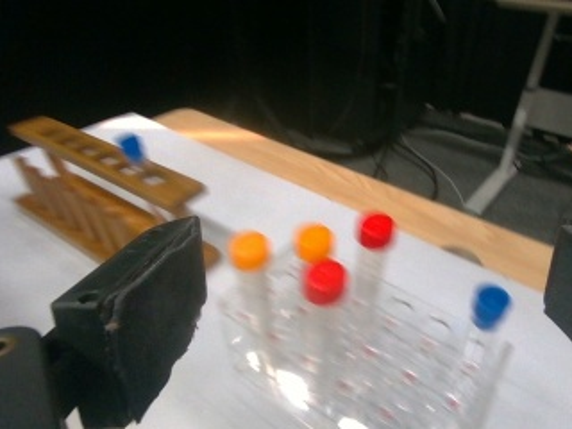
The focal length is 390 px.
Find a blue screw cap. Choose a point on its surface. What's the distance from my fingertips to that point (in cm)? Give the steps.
Where the fingertips would meet: at (366, 236), depth ≈ 11.2 cm
Blue screw cap: at (492, 297), depth ≈ 18.4 cm
Forward = object depth − fingertip depth = 18.4 − 11.2 = 7.2 cm
Right of the fingertips ≈ 6.6 cm
Down from the fingertips ≈ 3.3 cm
Straight-line distance = √(forward² + right² + down²) = √(7.2² + 6.6² + 3.3²) = 10.3 cm
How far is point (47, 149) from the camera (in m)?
0.37
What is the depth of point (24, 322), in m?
0.30
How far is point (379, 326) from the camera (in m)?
0.23
